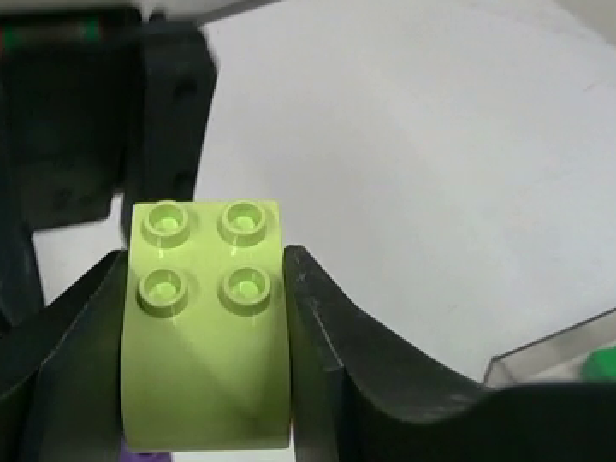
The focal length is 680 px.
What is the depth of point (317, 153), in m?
0.662
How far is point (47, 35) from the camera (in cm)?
19.0
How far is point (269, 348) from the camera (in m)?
0.124
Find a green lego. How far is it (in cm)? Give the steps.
Position in the image: (206, 368)
Edge pixels: (202, 205), (207, 449)
Size in the image = √((207 − 202)² + (449 − 205)²) = 244 px
Actual size ≈ 4.8 cm
Depth = focal length × actual size / size in the image = 680 × 4.8 / 244 = 13.4 cm
